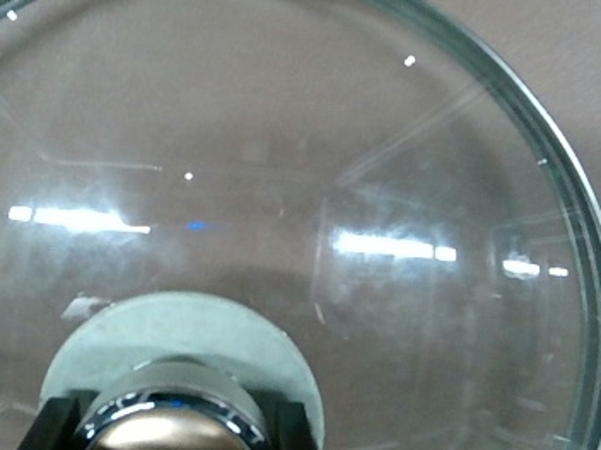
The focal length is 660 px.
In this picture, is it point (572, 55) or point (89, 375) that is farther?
point (572, 55)

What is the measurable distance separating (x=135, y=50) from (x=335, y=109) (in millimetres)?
59

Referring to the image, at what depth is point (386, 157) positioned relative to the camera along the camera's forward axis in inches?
7.58

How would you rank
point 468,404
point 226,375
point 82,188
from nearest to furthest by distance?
point 226,375 → point 82,188 → point 468,404

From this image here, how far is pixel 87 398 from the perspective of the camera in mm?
146

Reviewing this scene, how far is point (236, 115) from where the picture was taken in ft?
0.61

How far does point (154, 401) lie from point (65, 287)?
8.0cm

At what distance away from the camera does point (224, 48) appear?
18.3 centimetres

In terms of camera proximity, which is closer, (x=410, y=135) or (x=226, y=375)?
(x=226, y=375)

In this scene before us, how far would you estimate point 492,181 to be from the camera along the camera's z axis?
0.636 ft

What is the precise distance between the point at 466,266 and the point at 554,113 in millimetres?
54

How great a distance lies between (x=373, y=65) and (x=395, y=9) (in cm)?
1.6

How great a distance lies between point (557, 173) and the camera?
0.19m

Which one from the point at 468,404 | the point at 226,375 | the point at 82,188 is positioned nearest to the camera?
the point at 226,375

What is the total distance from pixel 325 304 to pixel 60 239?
0.265ft

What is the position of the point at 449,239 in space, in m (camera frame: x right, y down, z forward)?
(0.042, 0.004, 0.198)

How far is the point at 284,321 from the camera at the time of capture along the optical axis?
0.20 metres

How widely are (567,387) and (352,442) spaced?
0.07 metres

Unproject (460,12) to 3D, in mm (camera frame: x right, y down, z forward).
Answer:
(46, -63, 200)

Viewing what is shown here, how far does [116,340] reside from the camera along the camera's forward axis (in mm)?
146

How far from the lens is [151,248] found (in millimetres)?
190

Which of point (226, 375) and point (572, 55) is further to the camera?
point (572, 55)

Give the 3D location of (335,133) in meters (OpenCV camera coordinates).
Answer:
(0.009, -0.026, 0.190)
